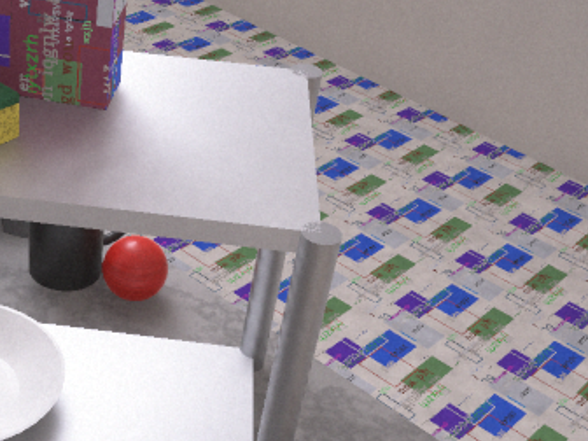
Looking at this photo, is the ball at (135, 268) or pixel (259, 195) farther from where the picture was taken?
The ball at (135, 268).
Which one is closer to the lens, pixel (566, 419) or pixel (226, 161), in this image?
Pixel (226, 161).
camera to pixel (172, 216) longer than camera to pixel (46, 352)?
No.
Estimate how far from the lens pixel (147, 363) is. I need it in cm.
About 80.7 centimetres.
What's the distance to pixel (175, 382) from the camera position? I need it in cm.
About 79.5 centimetres.
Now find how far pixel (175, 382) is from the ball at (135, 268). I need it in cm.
About 11.1 centimetres.
